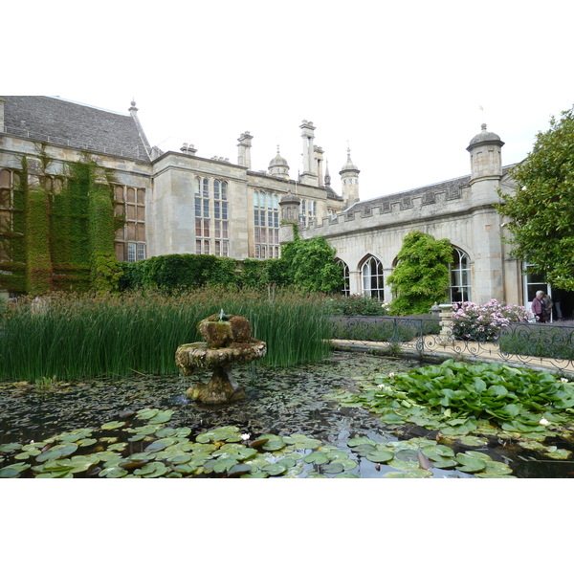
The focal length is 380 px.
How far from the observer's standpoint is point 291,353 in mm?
6223

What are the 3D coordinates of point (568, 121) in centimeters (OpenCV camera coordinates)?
(616, -361, 827)

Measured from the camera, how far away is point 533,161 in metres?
8.73

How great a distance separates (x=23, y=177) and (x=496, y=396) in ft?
63.4

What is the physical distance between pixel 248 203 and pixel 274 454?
21480mm

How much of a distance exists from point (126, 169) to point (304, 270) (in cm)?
1085

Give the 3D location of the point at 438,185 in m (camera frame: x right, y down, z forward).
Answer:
(6.55, -4.40, 16.33)

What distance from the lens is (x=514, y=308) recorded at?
378 inches

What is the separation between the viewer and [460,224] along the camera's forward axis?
12281 millimetres

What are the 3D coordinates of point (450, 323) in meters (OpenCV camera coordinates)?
(3.52, 0.79, 8.15)

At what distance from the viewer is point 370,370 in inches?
230

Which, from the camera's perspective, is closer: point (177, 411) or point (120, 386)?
point (177, 411)

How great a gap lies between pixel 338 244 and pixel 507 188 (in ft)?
22.2

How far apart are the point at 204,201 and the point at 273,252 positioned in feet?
18.5

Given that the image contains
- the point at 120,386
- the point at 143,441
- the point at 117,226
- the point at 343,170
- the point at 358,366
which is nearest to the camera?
the point at 143,441

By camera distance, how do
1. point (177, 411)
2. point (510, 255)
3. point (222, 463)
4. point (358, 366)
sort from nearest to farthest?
1. point (222, 463)
2. point (177, 411)
3. point (358, 366)
4. point (510, 255)

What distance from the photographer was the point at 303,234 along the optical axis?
59.2ft

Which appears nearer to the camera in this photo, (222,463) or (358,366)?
(222,463)

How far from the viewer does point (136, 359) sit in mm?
5629

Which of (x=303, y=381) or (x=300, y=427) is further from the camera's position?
(x=303, y=381)

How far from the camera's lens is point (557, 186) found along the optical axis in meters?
8.26

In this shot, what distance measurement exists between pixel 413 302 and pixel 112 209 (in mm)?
14417

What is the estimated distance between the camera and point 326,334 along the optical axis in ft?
22.7
